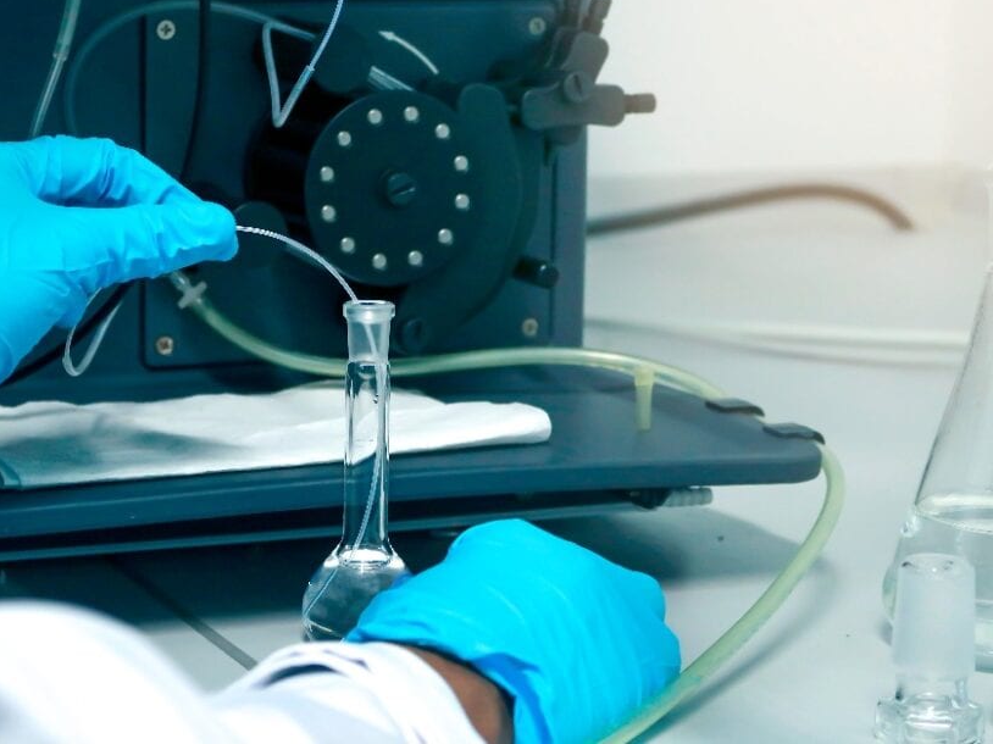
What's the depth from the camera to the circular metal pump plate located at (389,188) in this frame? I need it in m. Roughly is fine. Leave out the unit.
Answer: 0.92
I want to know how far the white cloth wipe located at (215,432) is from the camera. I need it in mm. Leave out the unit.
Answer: 860
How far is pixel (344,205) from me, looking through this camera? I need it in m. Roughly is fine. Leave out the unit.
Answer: 0.92
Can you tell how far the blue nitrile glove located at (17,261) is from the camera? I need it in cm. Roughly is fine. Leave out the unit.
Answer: 81
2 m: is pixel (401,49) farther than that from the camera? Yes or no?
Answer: No.
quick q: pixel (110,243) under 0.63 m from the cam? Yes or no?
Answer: No.
